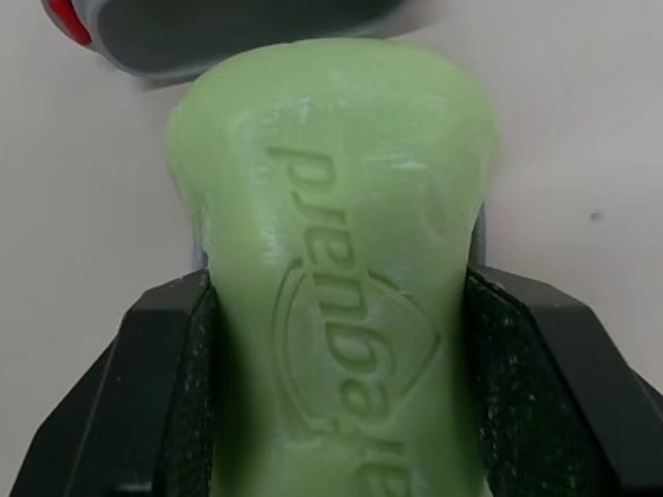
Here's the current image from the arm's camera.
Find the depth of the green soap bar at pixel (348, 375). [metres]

0.082 metres

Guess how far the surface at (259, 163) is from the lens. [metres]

0.087 metres

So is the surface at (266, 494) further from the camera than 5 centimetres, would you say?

yep

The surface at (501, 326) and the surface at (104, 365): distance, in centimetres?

4.6 centimetres

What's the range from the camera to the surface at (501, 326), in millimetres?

79 millimetres

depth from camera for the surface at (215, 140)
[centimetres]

9.2 centimetres

